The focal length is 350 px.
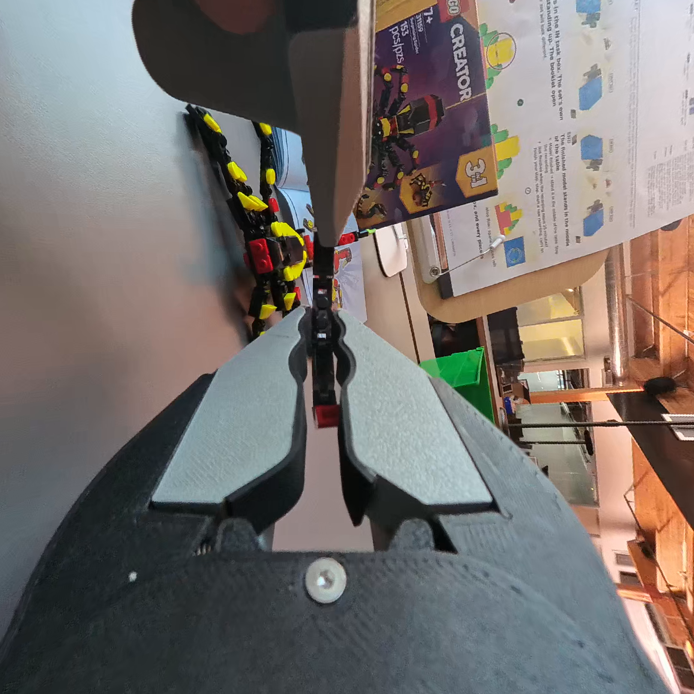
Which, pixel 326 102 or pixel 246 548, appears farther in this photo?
pixel 326 102

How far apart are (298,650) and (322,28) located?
10.6 cm

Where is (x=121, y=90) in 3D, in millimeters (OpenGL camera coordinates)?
(-93, 105, -134)

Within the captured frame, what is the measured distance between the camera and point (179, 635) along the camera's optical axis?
43 mm

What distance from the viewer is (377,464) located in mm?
72

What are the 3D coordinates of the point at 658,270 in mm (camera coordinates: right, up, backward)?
(4419, 1088, -5275)

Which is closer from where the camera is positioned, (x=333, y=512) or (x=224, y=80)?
(x=224, y=80)

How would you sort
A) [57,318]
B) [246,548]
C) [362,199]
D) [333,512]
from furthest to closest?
[362,199]
[333,512]
[57,318]
[246,548]

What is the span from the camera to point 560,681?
0.043 meters

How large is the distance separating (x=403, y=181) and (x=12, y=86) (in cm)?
27.3

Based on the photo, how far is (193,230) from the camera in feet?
0.534

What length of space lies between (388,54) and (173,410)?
1.075 ft

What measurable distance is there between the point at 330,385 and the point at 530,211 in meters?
0.389

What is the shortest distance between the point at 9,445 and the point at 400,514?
0.106 m

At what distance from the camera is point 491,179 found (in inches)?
11.58

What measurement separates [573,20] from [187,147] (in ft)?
1.358

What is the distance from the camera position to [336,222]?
0.114m

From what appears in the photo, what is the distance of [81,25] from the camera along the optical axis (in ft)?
0.400

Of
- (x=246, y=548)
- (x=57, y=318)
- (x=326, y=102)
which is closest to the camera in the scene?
(x=246, y=548)

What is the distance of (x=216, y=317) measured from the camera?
170 millimetres

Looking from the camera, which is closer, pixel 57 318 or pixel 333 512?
pixel 57 318

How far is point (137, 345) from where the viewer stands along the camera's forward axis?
0.128 metres

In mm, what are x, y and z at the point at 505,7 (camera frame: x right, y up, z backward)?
(148, 322, -337)
